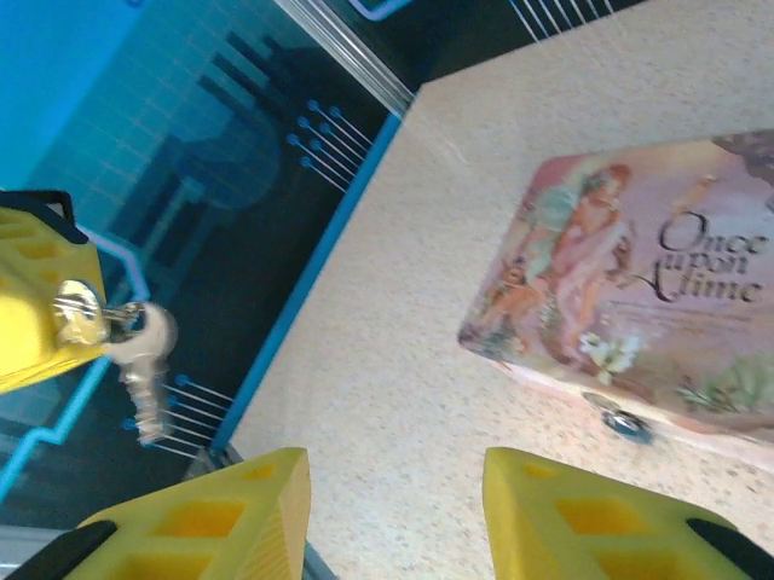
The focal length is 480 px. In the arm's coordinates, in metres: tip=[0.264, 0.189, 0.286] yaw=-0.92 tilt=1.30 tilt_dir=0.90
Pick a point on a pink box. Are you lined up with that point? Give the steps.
Pink box: pixel (630, 290)
Going straight down, the gripper lands: below the picture
Error right in the picture: about 0.026 m
Error up in the picture: about 0.159 m
Picture right, in the arm's axes = (cos(yaw), sin(yaw)) = (cos(-0.92), sin(-0.92)) = (0.606, -0.796)
Picture up, in the arm's axes = (-sin(yaw), cos(yaw)) = (0.796, 0.606)
Move = error right * picture right + error up * picture up = 0.026 * (0.606, -0.796) + 0.159 * (0.796, 0.606) = (0.142, 0.076) m
New position = tip + move = (0.264, 0.189) + (0.142, 0.076) = (0.406, 0.265) m
Length of the move = sqrt(0.142^2 + 0.076^2) = 0.161 m
Lined up (within 0.02 m)? 0.161 >= 0.02, so no
